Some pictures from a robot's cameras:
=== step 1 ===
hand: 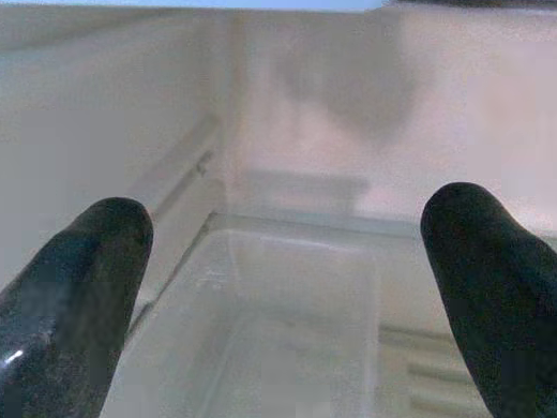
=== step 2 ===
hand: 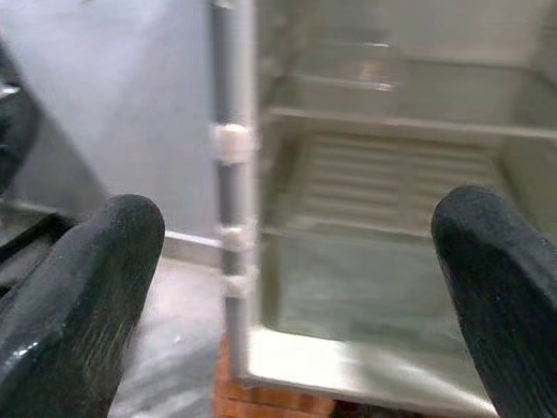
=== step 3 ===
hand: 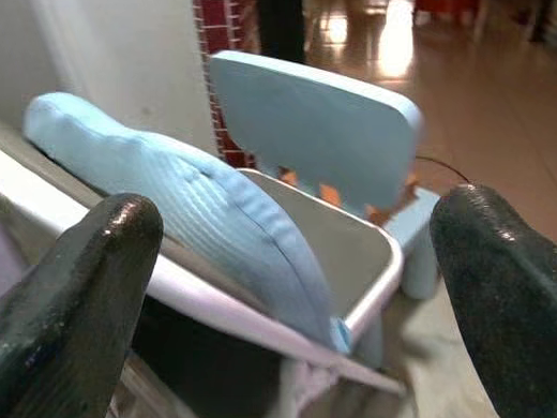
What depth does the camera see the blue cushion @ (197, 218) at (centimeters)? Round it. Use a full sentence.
In camera coordinates, the blue cushion @ (197, 218) has a depth of 32 cm.
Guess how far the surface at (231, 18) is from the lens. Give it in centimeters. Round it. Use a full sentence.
The distance between the lens and the surface at (231, 18) is 75 cm.
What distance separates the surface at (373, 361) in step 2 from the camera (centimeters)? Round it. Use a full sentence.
The distance from the camera to the surface at (373, 361) in step 2 is 69 cm.
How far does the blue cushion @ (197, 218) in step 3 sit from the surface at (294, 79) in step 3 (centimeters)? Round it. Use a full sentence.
The surface at (294, 79) in step 3 and the blue cushion @ (197, 218) in step 3 sit about 36 cm from each other.
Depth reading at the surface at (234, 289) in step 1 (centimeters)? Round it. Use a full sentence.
In camera coordinates, the surface at (234, 289) in step 1 has a depth of 46 cm.
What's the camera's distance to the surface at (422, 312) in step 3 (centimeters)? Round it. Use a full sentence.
The surface at (422, 312) in step 3 lies at roughly 101 cm from the camera.
